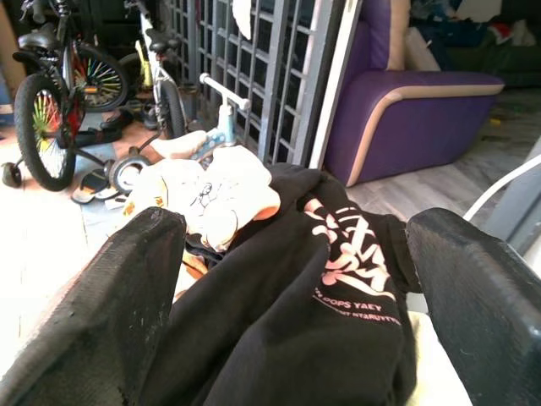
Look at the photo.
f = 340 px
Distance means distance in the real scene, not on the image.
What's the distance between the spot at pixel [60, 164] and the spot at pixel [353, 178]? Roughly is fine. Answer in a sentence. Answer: The actual distance between the spot at pixel [60, 164] and the spot at pixel [353, 178] is close to 1.2 m.
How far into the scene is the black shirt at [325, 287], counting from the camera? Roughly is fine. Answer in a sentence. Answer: By my estimate, the black shirt at [325, 287] is 0.3 m from the camera.
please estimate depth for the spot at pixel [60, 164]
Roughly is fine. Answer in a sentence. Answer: From the viewpoint of this photo, the spot at pixel [60, 164] is 1.4 m away.
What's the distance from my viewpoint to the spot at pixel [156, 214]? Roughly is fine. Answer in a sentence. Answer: The spot at pixel [156, 214] has a depth from the camera of 0.1 m.
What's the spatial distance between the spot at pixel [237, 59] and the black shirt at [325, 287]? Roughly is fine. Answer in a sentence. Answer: The distance of the spot at pixel [237, 59] from the black shirt at [325, 287] is about 1.4 m.
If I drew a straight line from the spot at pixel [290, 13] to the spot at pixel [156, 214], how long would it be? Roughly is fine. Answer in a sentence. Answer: In the real scene, the spot at pixel [290, 13] and the spot at pixel [156, 214] are separated by 1.2 m, point to point.
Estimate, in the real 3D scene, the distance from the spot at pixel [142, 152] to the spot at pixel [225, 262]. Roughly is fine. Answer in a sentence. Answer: Measured point to point, the spot at pixel [142, 152] and the spot at pixel [225, 262] are 1.5 m apart.
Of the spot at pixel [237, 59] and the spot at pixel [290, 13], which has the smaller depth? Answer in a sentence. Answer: In this photo, of the spot at pixel [237, 59] and the spot at pixel [290, 13], the one closer to the camera is the spot at pixel [290, 13].
